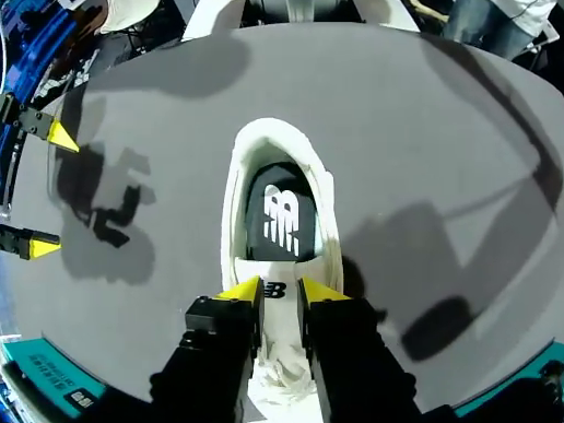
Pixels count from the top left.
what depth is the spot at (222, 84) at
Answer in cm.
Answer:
about 27.2 cm
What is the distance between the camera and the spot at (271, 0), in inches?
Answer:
about 18.2 in
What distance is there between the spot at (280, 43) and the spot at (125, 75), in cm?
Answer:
about 29.7 cm
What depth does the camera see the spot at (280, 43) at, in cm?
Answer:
about 27.4 cm
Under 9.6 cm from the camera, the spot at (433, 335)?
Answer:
no
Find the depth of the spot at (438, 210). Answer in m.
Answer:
about 0.220 m
